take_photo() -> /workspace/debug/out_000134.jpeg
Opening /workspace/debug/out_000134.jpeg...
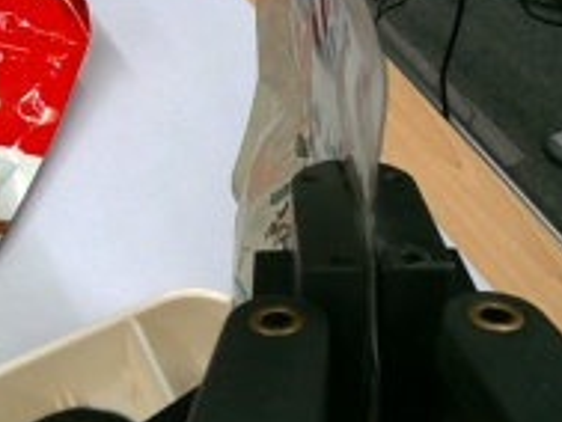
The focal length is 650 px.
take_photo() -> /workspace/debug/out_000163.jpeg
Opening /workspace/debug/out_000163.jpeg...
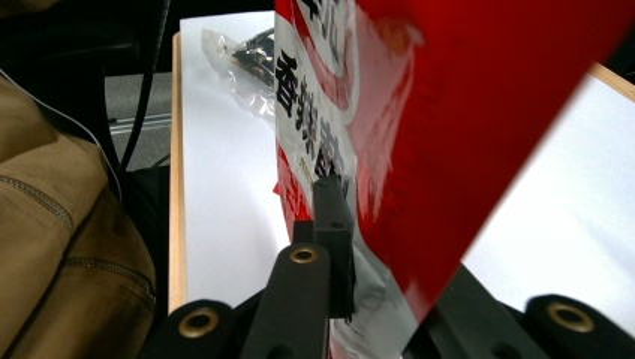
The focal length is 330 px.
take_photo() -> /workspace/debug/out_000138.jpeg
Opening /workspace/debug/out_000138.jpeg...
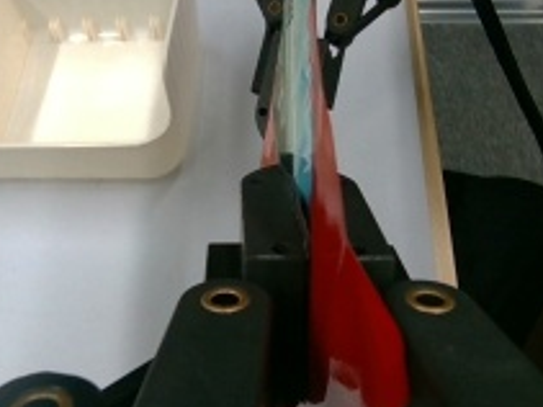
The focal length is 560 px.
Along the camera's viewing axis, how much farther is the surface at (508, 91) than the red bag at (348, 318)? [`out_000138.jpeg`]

1115 mm.

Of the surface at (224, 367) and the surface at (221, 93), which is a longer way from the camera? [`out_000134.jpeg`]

It would be the surface at (221, 93).

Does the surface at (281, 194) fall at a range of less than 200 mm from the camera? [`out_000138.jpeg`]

yes

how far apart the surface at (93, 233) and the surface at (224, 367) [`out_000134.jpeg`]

About 239 mm.

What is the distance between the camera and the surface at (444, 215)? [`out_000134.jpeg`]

355 mm.

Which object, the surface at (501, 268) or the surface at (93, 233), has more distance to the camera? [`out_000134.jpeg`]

The surface at (501, 268) is farther.

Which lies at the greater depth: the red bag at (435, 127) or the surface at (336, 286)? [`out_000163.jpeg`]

Farther: the surface at (336, 286)

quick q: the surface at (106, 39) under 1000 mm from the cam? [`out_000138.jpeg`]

yes

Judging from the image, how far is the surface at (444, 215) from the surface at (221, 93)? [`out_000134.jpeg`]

Just about 139 mm.

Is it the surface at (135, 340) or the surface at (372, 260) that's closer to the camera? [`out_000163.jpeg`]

Pretty sure it's the surface at (372, 260).

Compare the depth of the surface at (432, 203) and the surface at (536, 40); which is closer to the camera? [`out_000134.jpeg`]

The surface at (432, 203).

